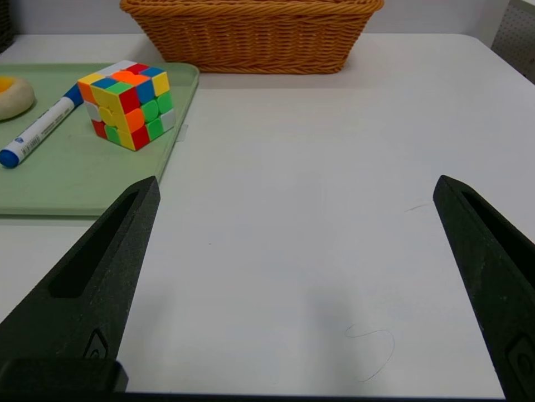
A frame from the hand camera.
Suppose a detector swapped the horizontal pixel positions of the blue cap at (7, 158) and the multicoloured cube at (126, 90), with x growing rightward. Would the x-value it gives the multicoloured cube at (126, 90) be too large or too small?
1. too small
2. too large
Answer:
1. too small
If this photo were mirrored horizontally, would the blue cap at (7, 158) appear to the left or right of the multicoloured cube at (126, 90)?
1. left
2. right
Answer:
2. right
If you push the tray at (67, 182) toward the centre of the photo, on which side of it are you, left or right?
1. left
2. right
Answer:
1. left
